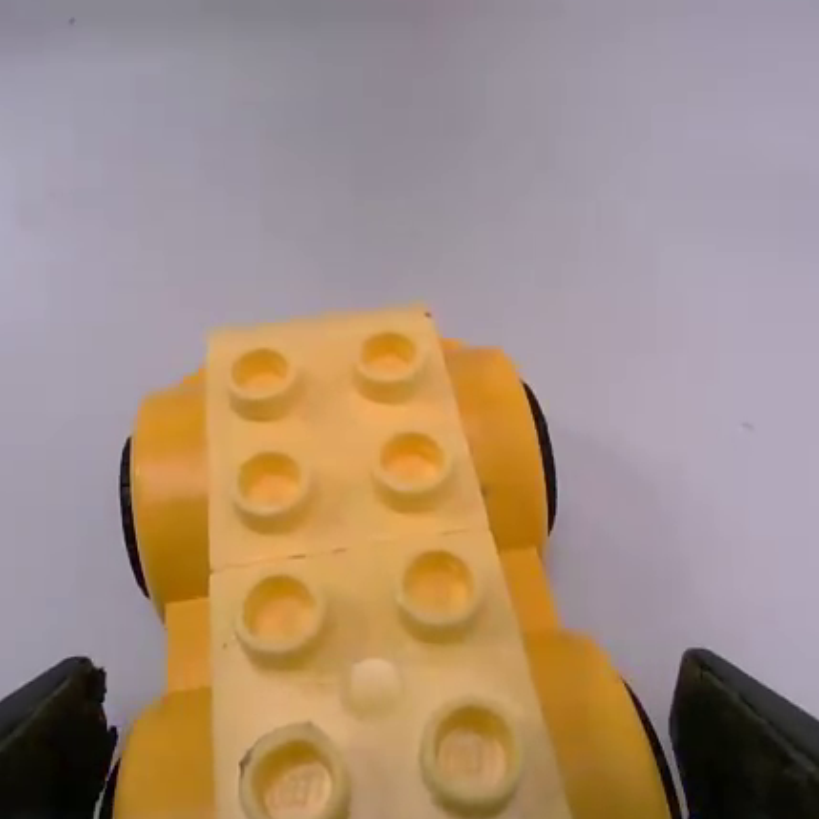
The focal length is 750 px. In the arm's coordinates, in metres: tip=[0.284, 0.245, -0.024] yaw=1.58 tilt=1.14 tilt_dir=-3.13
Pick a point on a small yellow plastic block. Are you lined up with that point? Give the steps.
Small yellow plastic block: at (378, 739)
Going straight down, the gripper lands at: (389, 697)
Offset right in the picture: about 0.000 m
Offset up in the picture: about -0.012 m
Picture right, in the arm's axes = (cos(yaw), sin(yaw)) = (cos(1.58), sin(1.58)) = (-0.009, 1.000)
Picture up, in the arm's axes = (-sin(yaw), cos(yaw)) = (-1.000, -0.009)
Move = offset right * picture right + offset up * picture up = 0.000 * (-0.009, 1.000) + (-0.012) * (-1.000, -0.009) = (0.012, 0.000) m
Goal = tip + move = (0.284, 0.245) + (0.012, 0.000) = (0.296, 0.245) m
Length of the move = sqrt(0.012^2 + 0.000^2) = 0.012 m
Lined up (within 0.02 m)? 0.012 < 0.02, so yes
